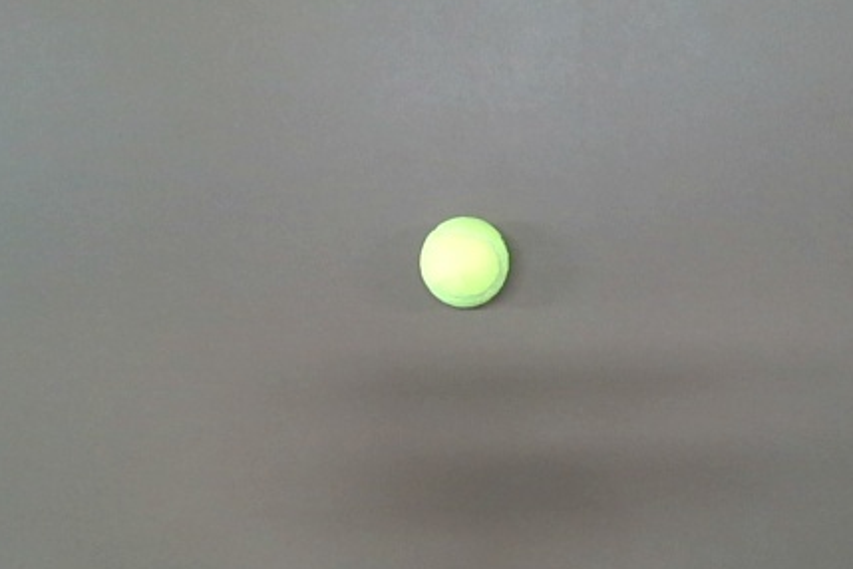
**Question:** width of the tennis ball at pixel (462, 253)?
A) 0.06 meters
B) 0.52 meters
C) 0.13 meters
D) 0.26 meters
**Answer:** A) 0.06 meters

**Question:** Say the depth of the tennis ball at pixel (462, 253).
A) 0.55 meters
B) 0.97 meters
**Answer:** A) 0.55 meters

